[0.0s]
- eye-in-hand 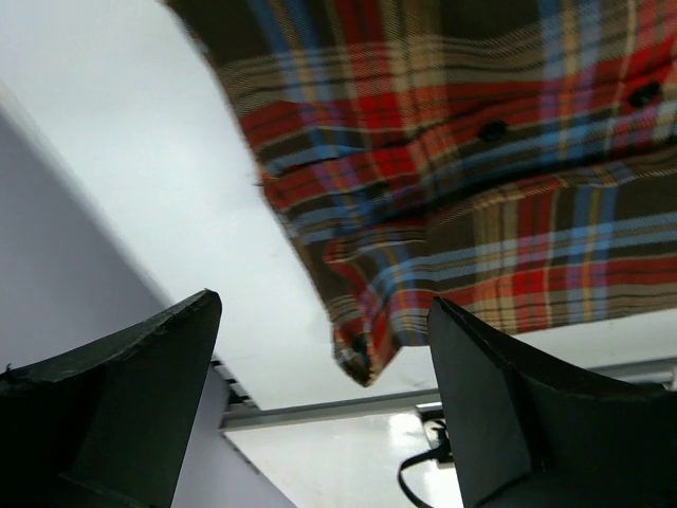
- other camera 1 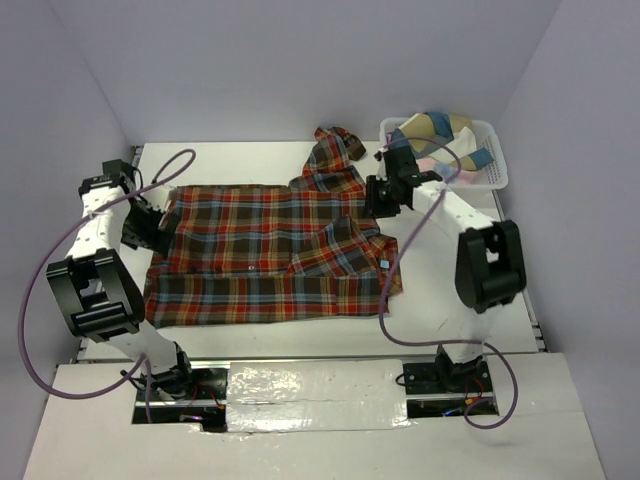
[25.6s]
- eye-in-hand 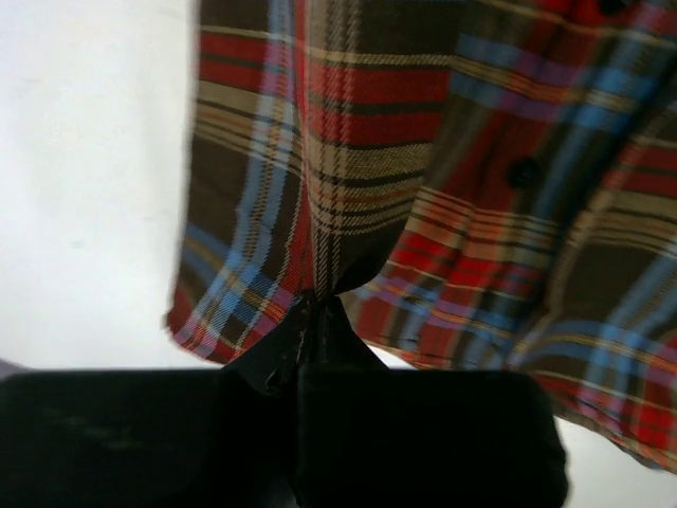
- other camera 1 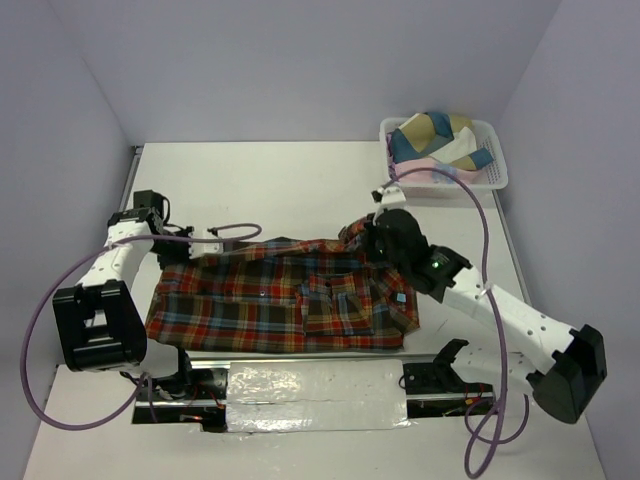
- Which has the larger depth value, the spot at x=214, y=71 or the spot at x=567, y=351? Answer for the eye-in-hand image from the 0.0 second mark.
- Probably the spot at x=567, y=351.
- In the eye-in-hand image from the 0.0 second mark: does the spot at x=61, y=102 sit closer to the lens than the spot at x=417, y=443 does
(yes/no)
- yes
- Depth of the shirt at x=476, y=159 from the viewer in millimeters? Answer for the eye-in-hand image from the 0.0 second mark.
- It's 215 mm away.
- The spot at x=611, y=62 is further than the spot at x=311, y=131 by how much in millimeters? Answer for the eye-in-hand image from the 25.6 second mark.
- Roughly 34 mm farther from the camera.
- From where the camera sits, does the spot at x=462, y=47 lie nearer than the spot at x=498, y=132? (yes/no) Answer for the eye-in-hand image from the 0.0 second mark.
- yes
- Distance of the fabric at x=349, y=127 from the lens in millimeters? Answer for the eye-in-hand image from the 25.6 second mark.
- It's 107 mm away.
